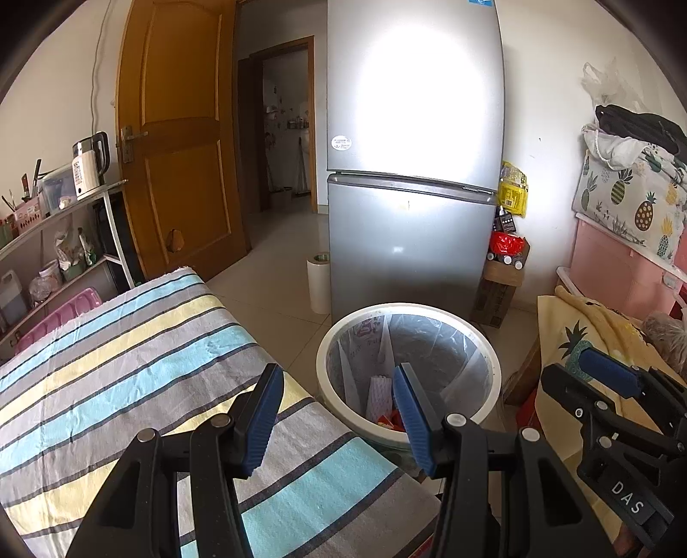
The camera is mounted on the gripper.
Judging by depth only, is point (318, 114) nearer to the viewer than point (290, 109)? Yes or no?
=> yes
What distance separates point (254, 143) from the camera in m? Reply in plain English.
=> 2.5 m or so.
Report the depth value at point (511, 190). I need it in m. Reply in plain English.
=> It's about 0.8 m away.
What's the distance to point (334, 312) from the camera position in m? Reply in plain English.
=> Its depth is about 1.0 m.
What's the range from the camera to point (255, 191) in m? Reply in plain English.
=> Estimated at 2.7 m.
